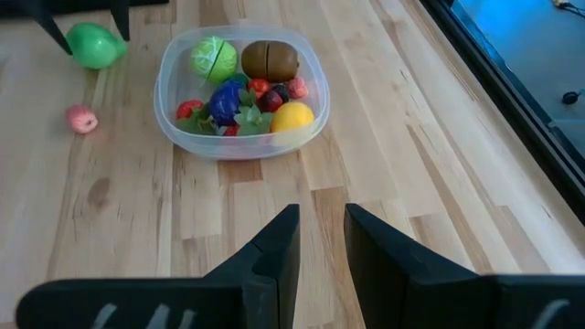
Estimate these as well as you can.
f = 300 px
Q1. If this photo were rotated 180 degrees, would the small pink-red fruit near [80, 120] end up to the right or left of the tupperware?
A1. right

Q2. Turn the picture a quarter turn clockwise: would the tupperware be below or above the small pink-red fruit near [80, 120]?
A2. below

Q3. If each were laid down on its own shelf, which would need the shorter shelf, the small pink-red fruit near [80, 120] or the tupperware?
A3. the small pink-red fruit

